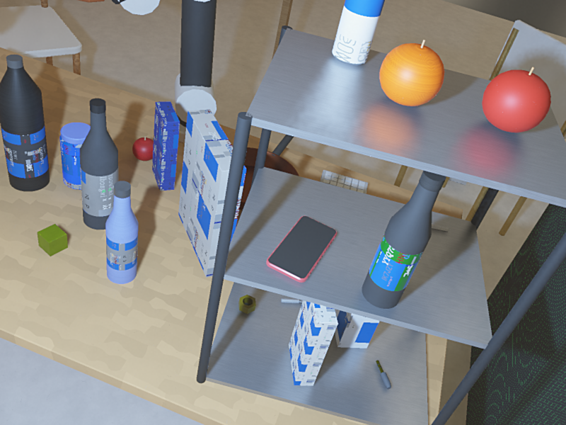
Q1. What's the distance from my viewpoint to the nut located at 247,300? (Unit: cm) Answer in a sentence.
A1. From where the picture was taken, the nut located at 247,300 is about 114.0 centimeters away.

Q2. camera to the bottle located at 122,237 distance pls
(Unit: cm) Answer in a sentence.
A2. Measured from the camera, the bottle located at 122,237 is 105.0 centimeters away.

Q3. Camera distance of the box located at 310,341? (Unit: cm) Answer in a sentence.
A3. Seen from the camera, the box located at 310,341 lies at a depth of 93.4 centimeters.

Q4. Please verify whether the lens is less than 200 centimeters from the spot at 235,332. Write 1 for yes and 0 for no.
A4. 1

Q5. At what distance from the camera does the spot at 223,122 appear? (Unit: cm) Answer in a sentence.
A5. As far as I can tell, the spot at 223,122 is 285.2 centimeters from the camera.

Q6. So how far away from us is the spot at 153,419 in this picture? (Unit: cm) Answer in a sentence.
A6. Relative to the camera, the spot at 153,419 sits at a depth of 159.1 centimeters.

